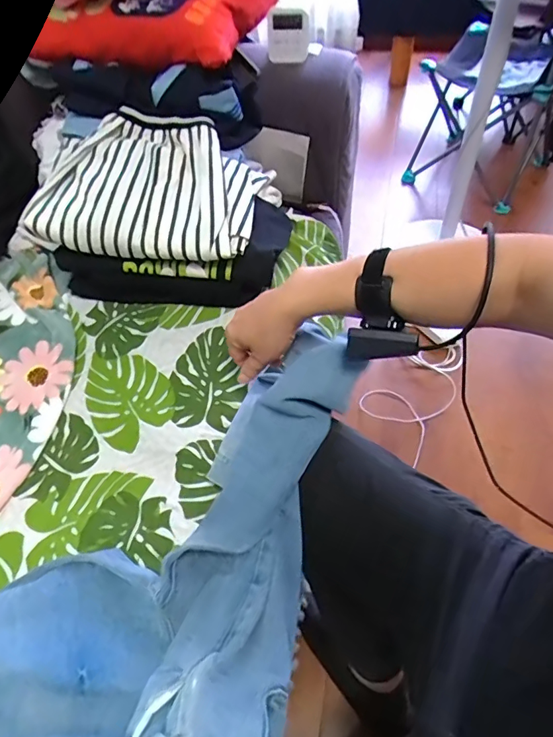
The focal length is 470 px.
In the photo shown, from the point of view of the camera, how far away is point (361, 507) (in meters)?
0.546

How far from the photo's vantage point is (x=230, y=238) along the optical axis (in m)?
0.626

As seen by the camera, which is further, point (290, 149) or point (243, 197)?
point (290, 149)

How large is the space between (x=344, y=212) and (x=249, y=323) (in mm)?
598

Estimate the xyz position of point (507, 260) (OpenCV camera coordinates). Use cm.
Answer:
(18.7, -8.8, 38.1)

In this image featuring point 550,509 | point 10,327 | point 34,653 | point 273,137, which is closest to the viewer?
point 34,653

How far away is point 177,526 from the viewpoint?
0.561 metres

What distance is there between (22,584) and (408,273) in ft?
1.672

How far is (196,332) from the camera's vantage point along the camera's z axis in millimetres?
704

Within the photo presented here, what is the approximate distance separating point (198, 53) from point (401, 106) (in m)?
1.754

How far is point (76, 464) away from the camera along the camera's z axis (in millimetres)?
631

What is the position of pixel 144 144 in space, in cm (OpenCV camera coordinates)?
(-18.6, -31.6, 66.2)

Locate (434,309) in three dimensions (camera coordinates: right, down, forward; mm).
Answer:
(145, -54, 431)

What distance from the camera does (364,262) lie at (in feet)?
1.516

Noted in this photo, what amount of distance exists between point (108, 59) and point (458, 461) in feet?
3.436

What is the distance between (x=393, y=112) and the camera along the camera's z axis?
2.151 meters

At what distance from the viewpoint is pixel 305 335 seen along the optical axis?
57.6 centimetres

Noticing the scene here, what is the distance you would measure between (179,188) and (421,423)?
75.3 cm

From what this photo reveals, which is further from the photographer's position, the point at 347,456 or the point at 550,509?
the point at 550,509

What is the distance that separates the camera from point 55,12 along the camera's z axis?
0.710m

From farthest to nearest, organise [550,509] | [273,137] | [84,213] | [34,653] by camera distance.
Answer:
[550,509], [273,137], [84,213], [34,653]

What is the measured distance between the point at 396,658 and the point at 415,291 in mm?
449
